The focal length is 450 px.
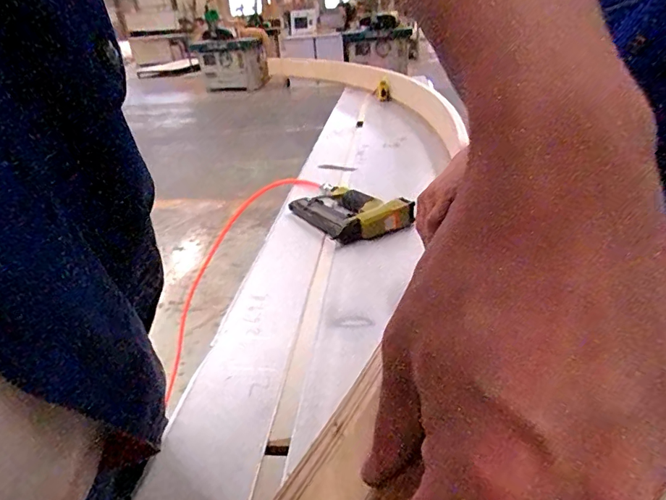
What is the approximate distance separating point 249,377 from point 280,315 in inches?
4.33

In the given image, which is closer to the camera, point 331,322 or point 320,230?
point 331,322

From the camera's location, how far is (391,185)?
111.5 centimetres

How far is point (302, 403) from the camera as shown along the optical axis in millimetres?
435

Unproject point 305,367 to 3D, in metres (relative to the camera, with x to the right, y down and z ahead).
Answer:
(-0.030, 0.125, 0.478)

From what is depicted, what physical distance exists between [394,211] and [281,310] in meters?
0.26

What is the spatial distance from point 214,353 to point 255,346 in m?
0.04

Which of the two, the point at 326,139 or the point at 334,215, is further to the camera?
the point at 326,139

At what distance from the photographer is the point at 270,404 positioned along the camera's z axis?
432mm

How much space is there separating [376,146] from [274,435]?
968 millimetres

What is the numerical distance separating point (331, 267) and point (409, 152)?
0.57m

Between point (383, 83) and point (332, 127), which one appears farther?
point (383, 83)

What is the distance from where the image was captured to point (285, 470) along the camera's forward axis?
1.212 feet

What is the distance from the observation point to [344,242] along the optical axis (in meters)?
0.70

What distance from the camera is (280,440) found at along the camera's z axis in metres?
0.39

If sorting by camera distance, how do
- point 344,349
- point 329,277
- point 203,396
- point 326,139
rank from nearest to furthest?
point 203,396, point 344,349, point 329,277, point 326,139

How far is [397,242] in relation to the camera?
2.292ft

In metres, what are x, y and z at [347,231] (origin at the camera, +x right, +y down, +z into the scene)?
(0.023, -0.029, 0.703)

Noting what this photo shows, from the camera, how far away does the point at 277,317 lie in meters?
0.56

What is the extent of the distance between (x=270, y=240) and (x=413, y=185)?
451 millimetres

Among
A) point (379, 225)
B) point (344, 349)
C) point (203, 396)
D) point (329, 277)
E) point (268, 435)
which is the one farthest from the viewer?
point (379, 225)

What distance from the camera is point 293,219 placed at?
77.9 cm

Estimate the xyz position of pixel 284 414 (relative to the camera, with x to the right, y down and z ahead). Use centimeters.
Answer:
(-4.6, 15.3, 42.1)
